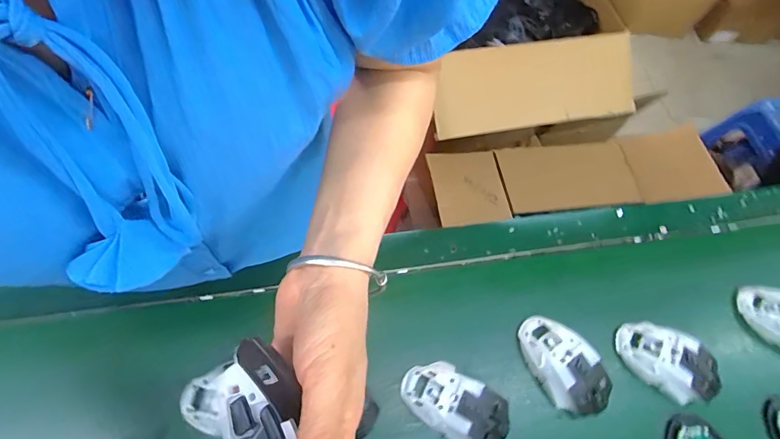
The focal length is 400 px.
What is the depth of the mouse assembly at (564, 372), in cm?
45.5
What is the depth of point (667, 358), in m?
0.45
